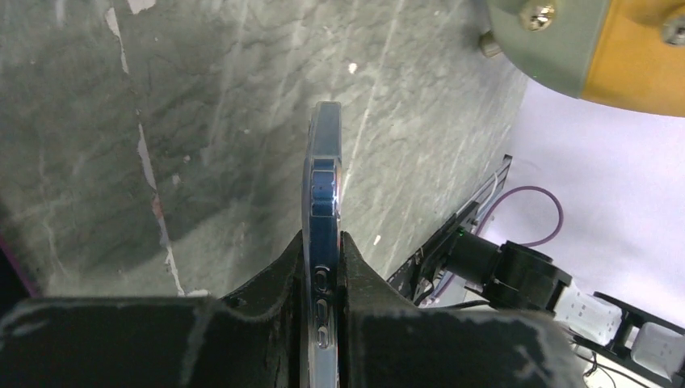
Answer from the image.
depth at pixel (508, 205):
72.4 cm
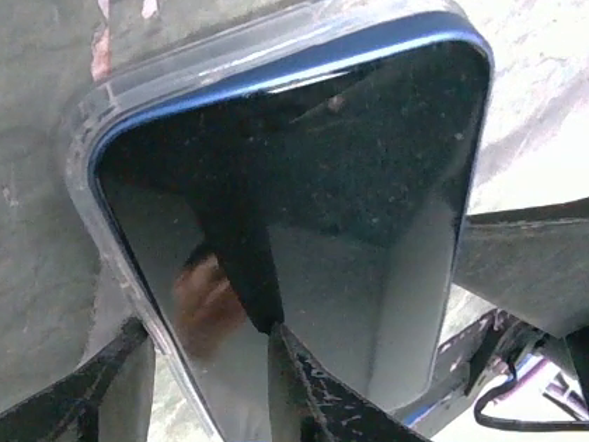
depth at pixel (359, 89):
11.1 cm
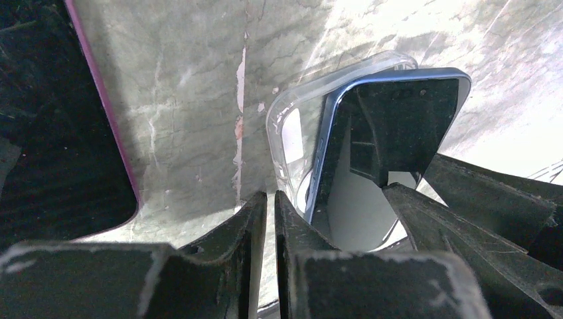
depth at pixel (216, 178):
12.8 cm
